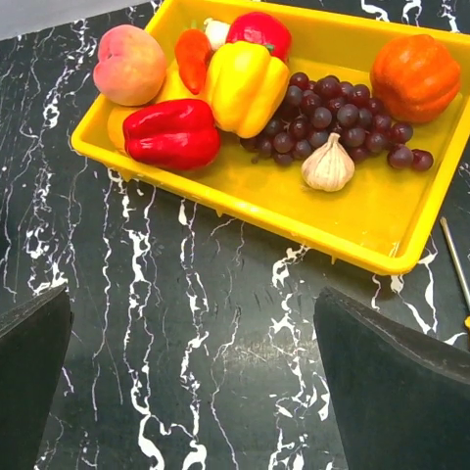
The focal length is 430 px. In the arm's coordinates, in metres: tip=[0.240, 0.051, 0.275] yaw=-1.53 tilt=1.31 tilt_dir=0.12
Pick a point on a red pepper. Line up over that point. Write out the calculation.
Red pepper: at (170, 134)
Going straight down, the gripper lands at: (272, 375)
Gap right in the picture ≈ -0.068 m
Gap up in the picture ≈ 0.213 m
Picture right, in the arm's axes = (cos(yaw), sin(yaw)) = (cos(-1.53), sin(-1.53)) = (0.041, -0.999)
Picture up, in the arm's axes = (-sin(yaw), cos(yaw)) = (0.999, 0.041)
Move = gap right × picture right + gap up × picture up = -0.068 × (0.041, -0.999) + 0.213 × (0.999, 0.041) = (0.210, 0.077) m
Goal = tip + move = (0.240, 0.051) + (0.210, 0.077) = (0.450, 0.128) m
Distance to move = √(0.210² + 0.077²) = 0.224 m
Lined up before the move (within 0.02 m)? 0.224 ≥ 0.02, so no
